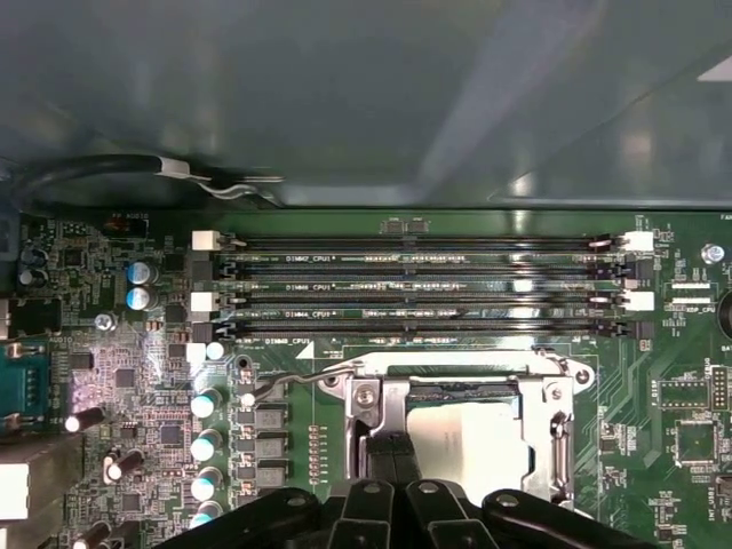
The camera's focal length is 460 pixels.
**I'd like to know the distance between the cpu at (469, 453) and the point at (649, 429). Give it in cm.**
Approximately 7.1 centimeters

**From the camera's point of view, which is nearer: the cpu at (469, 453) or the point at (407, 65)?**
The point at (407, 65)

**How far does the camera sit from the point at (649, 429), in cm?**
Approximately 17.1 centimeters

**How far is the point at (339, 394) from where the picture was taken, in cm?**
Approximately 16.6 centimeters

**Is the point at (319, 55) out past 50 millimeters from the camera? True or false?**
True

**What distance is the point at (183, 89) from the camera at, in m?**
Approximately 0.081 meters

